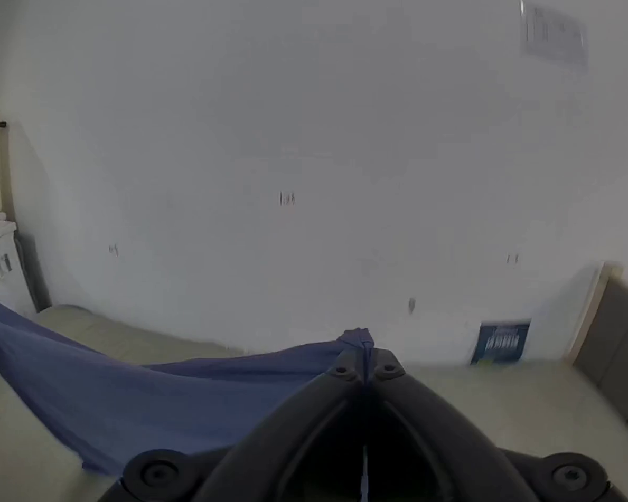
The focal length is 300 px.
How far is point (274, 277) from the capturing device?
823 millimetres

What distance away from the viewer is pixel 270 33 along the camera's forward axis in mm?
597

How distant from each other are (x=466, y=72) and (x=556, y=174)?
0.37m

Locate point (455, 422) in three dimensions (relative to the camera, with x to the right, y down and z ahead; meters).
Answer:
(0.033, 0.045, 0.062)

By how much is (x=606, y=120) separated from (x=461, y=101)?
47.7cm

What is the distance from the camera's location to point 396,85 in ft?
1.97

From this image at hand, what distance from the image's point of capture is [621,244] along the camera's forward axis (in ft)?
2.00

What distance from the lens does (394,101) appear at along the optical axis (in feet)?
2.01

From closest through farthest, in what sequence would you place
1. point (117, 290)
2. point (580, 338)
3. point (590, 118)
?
1. point (590, 118)
2. point (580, 338)
3. point (117, 290)

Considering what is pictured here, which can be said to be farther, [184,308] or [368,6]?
[184,308]

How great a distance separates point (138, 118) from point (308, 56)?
0.51 metres

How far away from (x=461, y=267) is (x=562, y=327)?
47.3 centimetres

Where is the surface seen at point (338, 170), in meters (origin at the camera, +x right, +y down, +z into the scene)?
(0.055, -0.190, 0.694)

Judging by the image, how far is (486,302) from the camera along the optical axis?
75.8 centimetres

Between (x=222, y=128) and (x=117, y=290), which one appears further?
(x=117, y=290)

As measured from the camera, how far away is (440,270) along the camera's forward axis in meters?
0.74

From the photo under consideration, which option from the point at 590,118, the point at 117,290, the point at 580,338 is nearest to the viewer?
the point at 590,118

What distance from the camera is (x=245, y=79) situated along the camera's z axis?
2.124 feet

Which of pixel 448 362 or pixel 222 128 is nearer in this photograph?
pixel 222 128

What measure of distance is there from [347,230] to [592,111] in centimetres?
77.4

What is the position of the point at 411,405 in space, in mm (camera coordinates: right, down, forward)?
(25, 43, 73)

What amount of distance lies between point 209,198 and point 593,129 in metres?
1.08

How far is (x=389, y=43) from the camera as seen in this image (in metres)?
0.56
